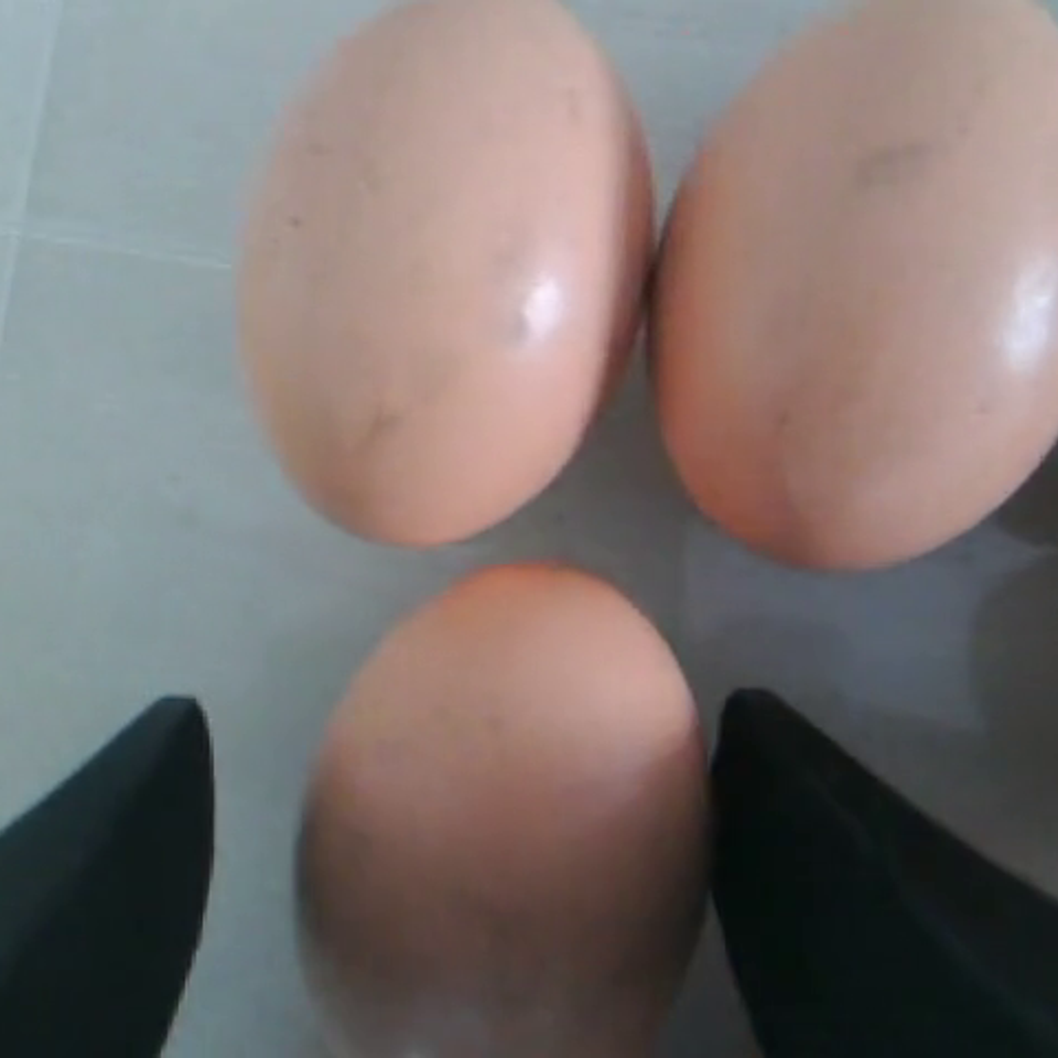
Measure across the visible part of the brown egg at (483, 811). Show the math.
True size ~ 3.9 cm
Edge pixels: (305, 811), (708, 811)
Apparent size = 708 - 305 = 403 px
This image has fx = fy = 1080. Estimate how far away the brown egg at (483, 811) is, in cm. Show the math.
Distance = focal length * true size / apparent size = 1080 * 3.9 / 403 = 10.5 cm
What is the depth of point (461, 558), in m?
0.145
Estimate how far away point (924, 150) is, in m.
0.090
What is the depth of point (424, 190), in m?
0.096
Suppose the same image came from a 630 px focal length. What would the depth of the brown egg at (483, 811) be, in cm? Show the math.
Distance = focal length * true size / apparent size = 630 * 3.9 / 403 = 6.1 cm
